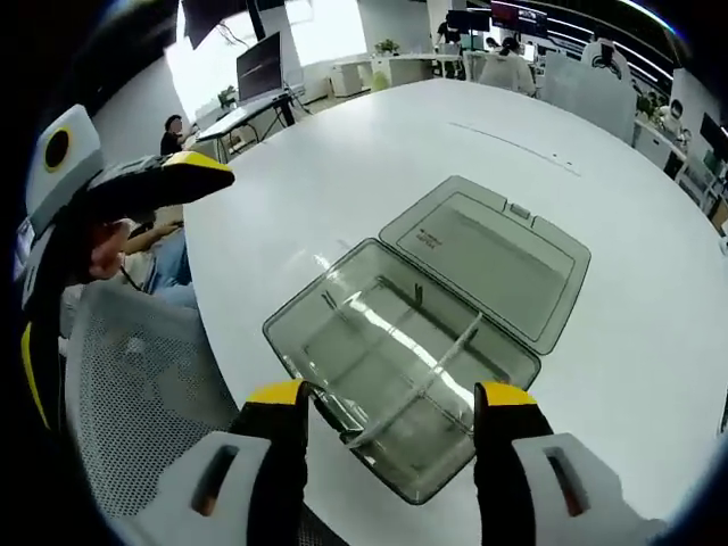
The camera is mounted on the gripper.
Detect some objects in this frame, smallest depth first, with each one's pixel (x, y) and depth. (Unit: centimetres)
1. black desk: [242, 115], 50.6 cm
2. white cabinet: [346, 80], 324.9 cm

